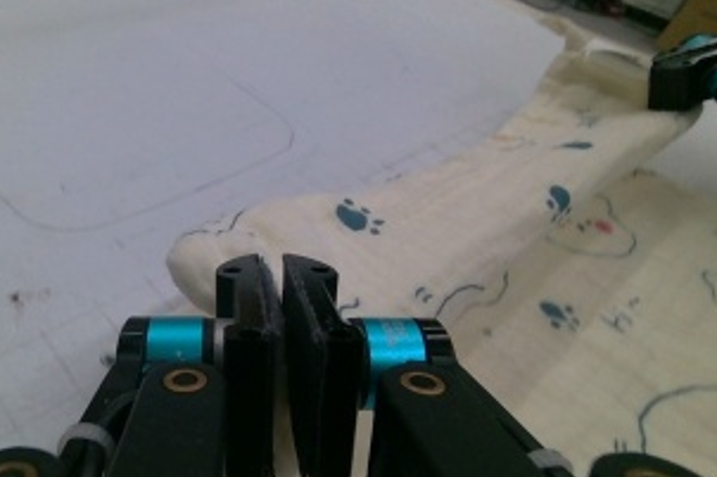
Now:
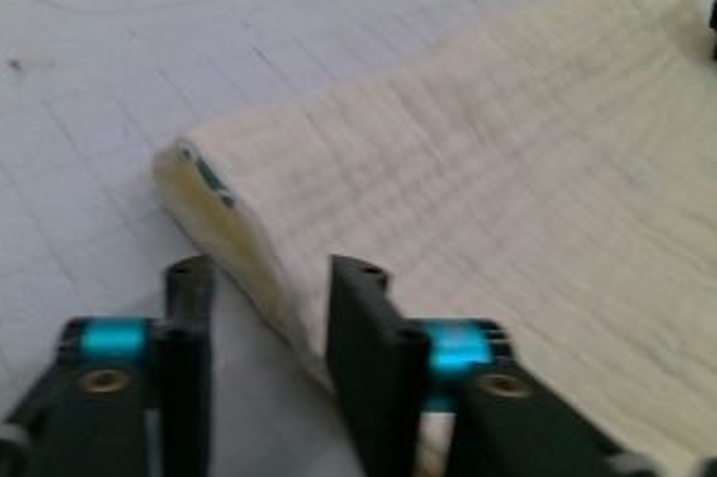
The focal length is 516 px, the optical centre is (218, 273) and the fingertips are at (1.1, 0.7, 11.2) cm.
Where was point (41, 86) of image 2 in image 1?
[39, 317]
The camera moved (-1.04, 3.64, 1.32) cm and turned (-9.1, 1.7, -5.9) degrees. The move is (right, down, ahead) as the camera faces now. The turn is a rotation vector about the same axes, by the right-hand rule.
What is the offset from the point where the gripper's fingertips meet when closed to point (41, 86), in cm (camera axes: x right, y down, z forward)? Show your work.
In image 1: (39, 317)
Lens distortion: small
With the camera's turn undone = (39, 317) rotated by (9.1, -1.7, 5.9) degrees = (22, 215)
Shift in y = 215 - 86 = 129 px
Pixels from centre = 215 - 273 = -58 px
Depth = (focal length * move down - pixels from centre * move ahead) / shift = (516 * 3.64 - (-58) * 1.32) / 129 = (1878.24 - (-76.56)) / 129 = 1954.8 / 129 = 15.2 cm
Right of the camera = (x - centre x) * depth / focal length = (41 - 218) * 15.2 / 516 = -5.2 cm
Down from the camera = (y - centre y) * depth / focal length = (86 - 273) * 15.2 / 516 = -5.5 cm
From the fingertips = (right, down, depth) - fingertips = (-5.2, -5.5, 15.2) - (1.1, 0.7, 11.2) = (-6.3, -6.2, 4.0) cm
Would the fingertips close on that exact spot? no
